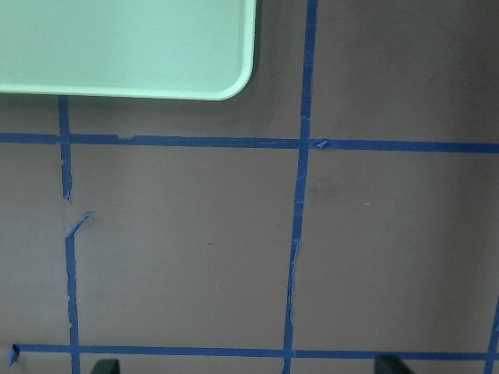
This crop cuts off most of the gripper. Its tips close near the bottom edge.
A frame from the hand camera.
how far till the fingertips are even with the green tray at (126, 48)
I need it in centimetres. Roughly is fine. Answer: 26 centimetres
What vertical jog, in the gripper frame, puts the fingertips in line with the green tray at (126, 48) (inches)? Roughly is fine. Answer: 8 inches up
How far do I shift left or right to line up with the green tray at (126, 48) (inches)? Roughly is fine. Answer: 4 inches to the left
